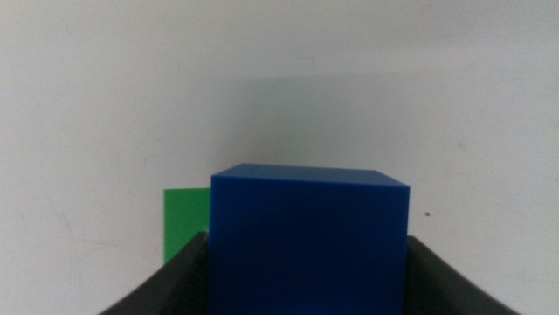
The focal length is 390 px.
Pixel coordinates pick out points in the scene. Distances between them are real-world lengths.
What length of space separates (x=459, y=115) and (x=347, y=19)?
0.110 m

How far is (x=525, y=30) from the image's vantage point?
29.3cm

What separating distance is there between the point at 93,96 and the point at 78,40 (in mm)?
47

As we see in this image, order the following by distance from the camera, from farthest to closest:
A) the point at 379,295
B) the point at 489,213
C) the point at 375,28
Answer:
the point at 375,28 → the point at 489,213 → the point at 379,295

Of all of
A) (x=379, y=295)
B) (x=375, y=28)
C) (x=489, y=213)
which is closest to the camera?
(x=379, y=295)

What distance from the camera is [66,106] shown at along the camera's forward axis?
30.9cm

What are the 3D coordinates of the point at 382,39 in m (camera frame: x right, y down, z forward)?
(0.078, -0.088, 0.301)

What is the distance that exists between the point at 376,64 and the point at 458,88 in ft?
0.199

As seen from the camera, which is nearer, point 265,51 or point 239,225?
point 239,225

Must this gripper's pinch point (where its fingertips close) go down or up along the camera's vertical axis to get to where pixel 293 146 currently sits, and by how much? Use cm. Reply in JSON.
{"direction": "up", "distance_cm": 3.9}

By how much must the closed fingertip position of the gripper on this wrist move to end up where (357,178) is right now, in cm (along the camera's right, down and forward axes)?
(3.3, -2.0, 8.0)

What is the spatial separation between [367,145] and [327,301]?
0.626 ft

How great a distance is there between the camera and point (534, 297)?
0.900 feet

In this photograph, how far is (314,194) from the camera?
0.114 m

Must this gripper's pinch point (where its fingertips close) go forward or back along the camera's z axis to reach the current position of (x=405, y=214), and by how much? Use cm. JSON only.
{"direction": "forward", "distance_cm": 3.7}

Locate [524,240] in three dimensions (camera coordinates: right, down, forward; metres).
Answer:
(0.169, 0.058, 0.275)

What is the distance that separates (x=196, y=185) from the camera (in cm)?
29.5

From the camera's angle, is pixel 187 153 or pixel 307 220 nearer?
pixel 307 220

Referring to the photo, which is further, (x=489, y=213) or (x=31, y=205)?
(x=31, y=205)

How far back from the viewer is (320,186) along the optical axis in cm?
11.4

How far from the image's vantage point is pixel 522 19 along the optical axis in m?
0.295

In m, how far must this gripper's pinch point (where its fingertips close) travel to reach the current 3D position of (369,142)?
0.187

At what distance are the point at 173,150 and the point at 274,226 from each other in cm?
20.5

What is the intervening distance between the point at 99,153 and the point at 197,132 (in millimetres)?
78

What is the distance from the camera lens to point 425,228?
10.90 inches

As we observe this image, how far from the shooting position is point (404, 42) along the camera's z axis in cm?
29.9

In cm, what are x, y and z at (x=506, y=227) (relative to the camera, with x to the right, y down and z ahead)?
(15.7, 4.9, 27.6)
